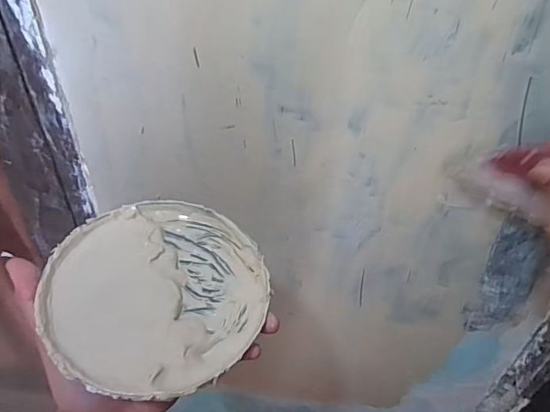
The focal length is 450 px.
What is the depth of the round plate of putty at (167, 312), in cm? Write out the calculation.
Edge pixels: (34, 300), (270, 300)
Real size ≈ 16.5 cm
Size in the image = 270 - 34 = 236 px
Depth = focal length * real size / size in the image = 450 * 16.5 / 236 = 31.5 cm
